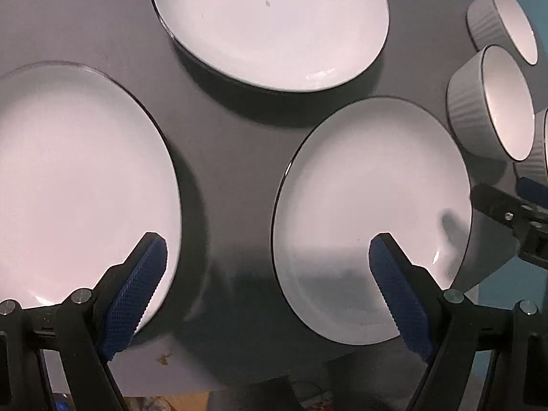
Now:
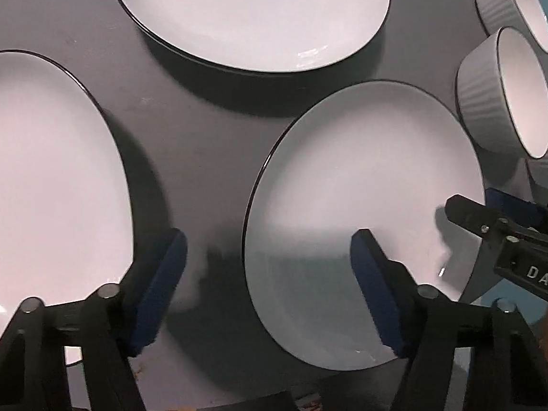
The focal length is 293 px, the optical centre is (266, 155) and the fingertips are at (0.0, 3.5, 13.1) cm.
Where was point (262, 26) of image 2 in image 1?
[279, 48]
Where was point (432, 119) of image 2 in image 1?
[426, 130]
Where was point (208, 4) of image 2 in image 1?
[233, 27]
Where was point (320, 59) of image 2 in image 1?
[330, 80]
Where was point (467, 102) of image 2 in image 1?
[457, 112]
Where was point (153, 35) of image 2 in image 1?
[189, 53]
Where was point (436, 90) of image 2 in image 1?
[429, 104]
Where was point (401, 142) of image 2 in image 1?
[399, 150]
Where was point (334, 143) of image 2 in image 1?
[342, 151]
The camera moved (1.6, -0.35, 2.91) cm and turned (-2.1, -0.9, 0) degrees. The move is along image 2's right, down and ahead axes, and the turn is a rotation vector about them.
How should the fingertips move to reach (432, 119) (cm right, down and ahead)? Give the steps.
Same point in image 1: (426, 130)
Lens distortion: too large to triangulate
Depth ~ 17.3 cm
Right of the camera ~ 11.1 cm
Down from the camera ~ -2.4 cm
From the fingertips = (right, down, depth) - fingertips = (11.1, -2.4, 17.3) - (0.0, 3.5, 13.1) = (11.1, -5.9, 4.2) cm
Between the fingers? no
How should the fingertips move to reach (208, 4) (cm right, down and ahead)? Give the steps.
Same point in image 1: (233, 27)
Lens distortion: too large to triangulate
Depth ~ 15.6 cm
Right of the camera ~ -3.5 cm
Down from the camera ~ -9.1 cm
From the fingertips = (right, down, depth) - fingertips = (-3.5, -9.1, 15.6) - (0.0, 3.5, 13.1) = (-3.5, -12.6, 2.5) cm
Between the fingers? no
